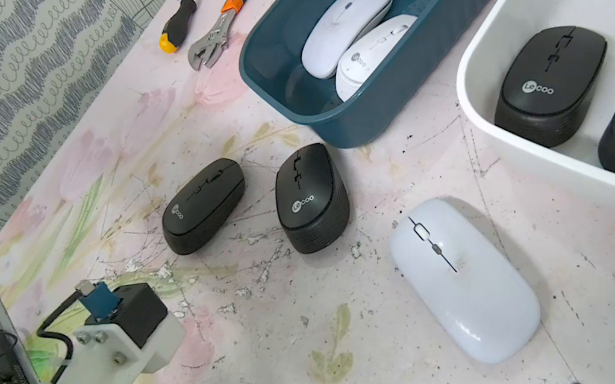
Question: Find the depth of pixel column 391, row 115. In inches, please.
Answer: roughly 13.4 inches

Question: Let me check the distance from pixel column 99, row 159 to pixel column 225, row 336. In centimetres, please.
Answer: roughly 34.6 centimetres

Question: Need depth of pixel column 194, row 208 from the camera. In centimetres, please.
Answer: roughly 40.0 centimetres

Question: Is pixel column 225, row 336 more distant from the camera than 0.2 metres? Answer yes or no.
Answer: yes

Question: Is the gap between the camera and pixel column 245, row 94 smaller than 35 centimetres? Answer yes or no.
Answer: no

